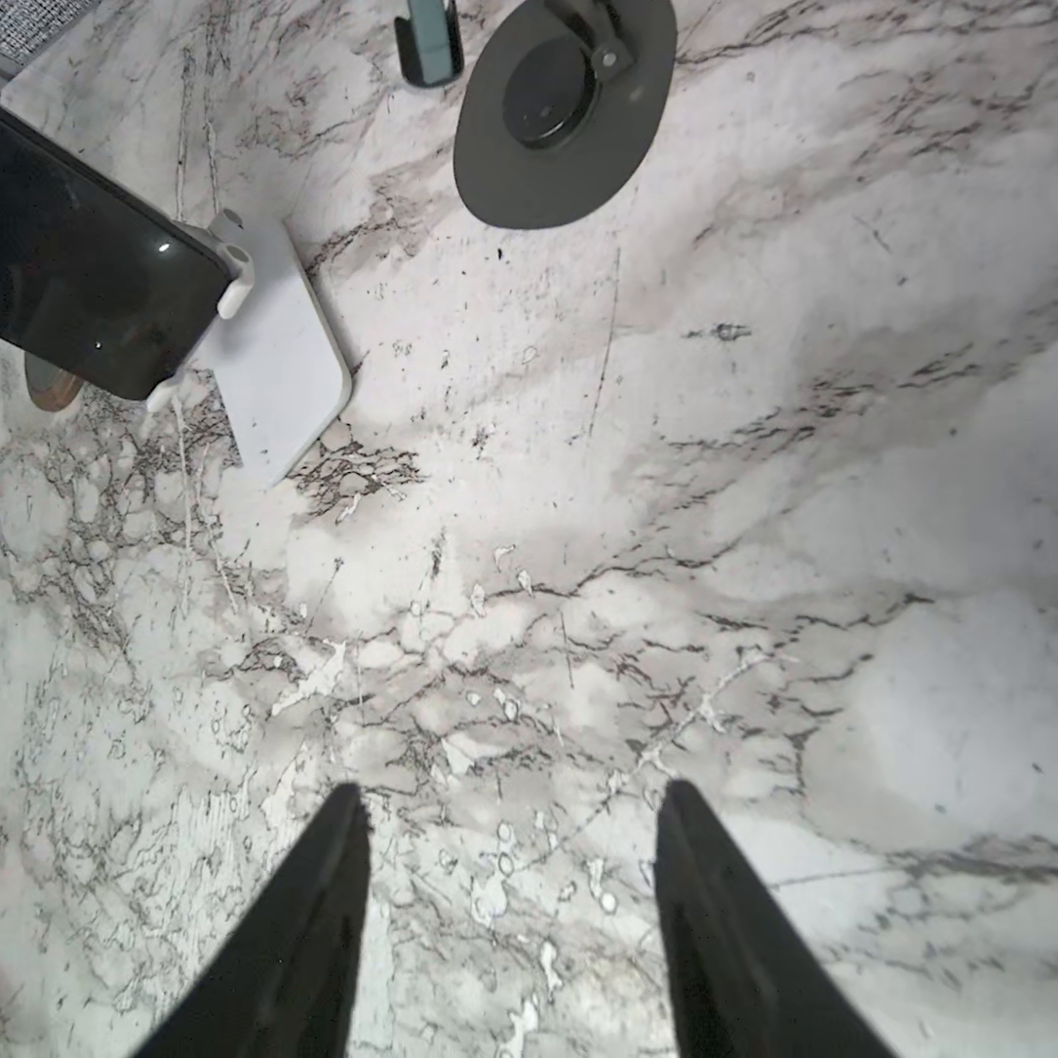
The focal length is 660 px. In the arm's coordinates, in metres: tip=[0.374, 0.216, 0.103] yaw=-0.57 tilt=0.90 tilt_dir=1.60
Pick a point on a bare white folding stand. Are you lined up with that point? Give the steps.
Bare white folding stand: pixel (269, 353)
Where the gripper would land, going straight down: (701, 735)
Offset right in the picture ≈ -0.173 m
Offset up in the picture ≈ 0.130 m
Picture right, in the arm's axes = (cos(yaw), sin(yaw)) = (cos(-0.57), sin(-0.57)) = (0.842, -0.540)
Picture up, in the arm's axes = (-sin(yaw), cos(yaw)) = (0.540, 0.842)
Move = offset right · picture right + offset up · picture up = -0.173 · (0.842, -0.540) + 0.130 · (0.540, 0.842) = (-0.075, 0.203) m
Goal = tip + move = (0.374, 0.216) + (-0.075, 0.203) = (0.299, 0.419) m
Distance to move = √((-0.075)² + 0.203²) = 0.216 m
Lined up (within 0.02 m)? 0.216 ≥ 0.02, so no
